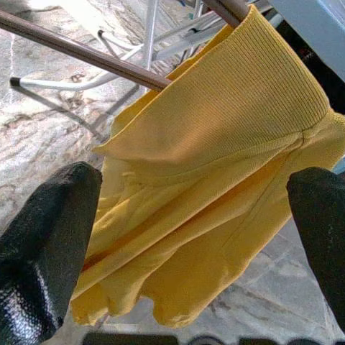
Prompt: The yellow garment @ (222, 180) — depth?
[A] 150 mm
[B] 96 mm
Response: A

Prompt: Which has the larger distance to the camera, the spot at (93, 80) or the spot at (132, 283)?
[A] the spot at (132, 283)
[B] the spot at (93, 80)
Response: B

Prompt: What's the depth to the spot at (158, 232)?
[A] 309 mm
[B] 169 mm
[C] 93 mm
[D] 51 mm
Response: B

Prompt: The spot at (22, 172) or the spot at (76, 265), farther from camera?
[A] the spot at (22, 172)
[B] the spot at (76, 265)
Response: A

Prompt: Distance from camera to the spot at (65, 88): does it exceed 500 mm?
[A] No
[B] Yes
Response: B

Prompt: i need the depth for the spot at (269, 49)
[A] 251 mm
[B] 170 mm
[C] 78 mm
[D] 115 mm
Response: D

